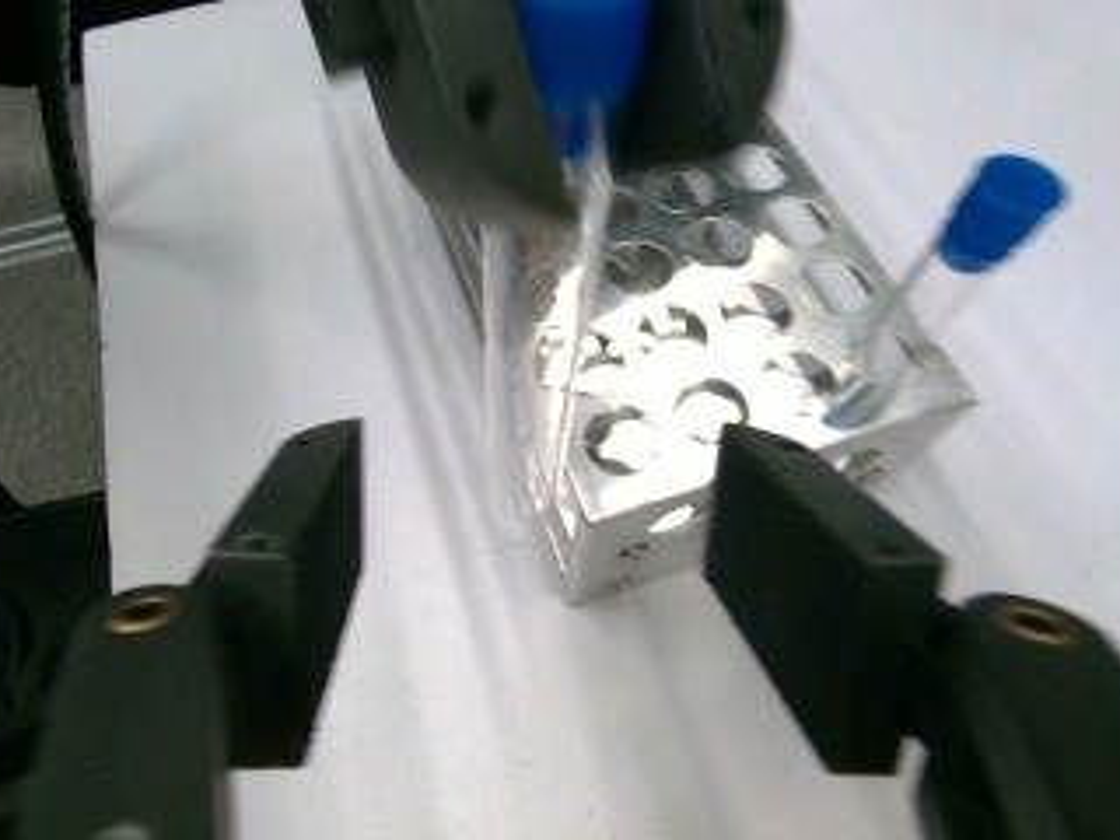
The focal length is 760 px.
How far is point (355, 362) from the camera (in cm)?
28.8
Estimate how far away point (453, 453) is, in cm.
26.8
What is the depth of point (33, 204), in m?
1.271
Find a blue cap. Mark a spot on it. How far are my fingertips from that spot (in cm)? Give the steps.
Where the fingertips would meet: pixel (521, 464), depth ≈ 11.2 cm
Blue cap: pixel (1016, 194), depth ≈ 14.5 cm
Ahead = object depth - fingertip depth = 14.5 - 11.2 = 3.3 cm
Right of the fingertips ≈ 9.7 cm
Down from the fingertips ≈ -5.0 cm
Total distance = √(ahead² + right² + down²) = √(3.3² + 9.7² + (-5.0)²) = 11.4 cm
